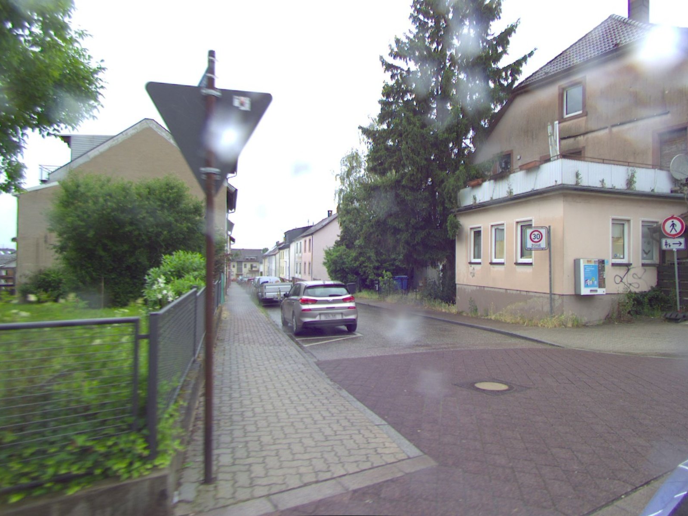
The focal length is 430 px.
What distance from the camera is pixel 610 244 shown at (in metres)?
13.0

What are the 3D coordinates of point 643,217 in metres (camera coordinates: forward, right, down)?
(13.43, 9.52, -1.25)

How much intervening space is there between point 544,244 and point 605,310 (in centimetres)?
278

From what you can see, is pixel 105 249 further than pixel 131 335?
Yes

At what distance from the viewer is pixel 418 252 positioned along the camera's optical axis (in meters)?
20.2

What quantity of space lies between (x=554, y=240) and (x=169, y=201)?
44.9 feet

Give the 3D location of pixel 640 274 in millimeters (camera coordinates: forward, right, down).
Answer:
(13420, 9404, 514)

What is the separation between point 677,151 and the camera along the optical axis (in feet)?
49.0

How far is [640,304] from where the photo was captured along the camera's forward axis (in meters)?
13.3

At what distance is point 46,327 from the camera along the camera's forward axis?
885cm

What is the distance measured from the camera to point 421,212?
2005 centimetres

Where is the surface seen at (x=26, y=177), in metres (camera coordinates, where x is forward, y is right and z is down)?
(11.50, -8.50, -2.07)

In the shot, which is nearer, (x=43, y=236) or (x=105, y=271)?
(x=105, y=271)

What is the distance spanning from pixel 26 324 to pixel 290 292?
681cm

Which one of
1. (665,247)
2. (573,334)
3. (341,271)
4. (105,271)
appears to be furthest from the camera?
(341,271)

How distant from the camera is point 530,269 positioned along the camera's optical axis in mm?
13867

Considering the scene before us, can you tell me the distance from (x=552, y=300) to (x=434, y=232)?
7584mm

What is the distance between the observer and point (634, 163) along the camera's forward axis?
44.3 ft

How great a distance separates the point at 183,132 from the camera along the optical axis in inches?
112

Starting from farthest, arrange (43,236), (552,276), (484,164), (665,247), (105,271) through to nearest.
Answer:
(43,236) → (484,164) → (105,271) → (665,247) → (552,276)

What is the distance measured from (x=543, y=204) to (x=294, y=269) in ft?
181

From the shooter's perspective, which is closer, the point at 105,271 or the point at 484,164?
the point at 105,271

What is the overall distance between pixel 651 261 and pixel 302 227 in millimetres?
63516
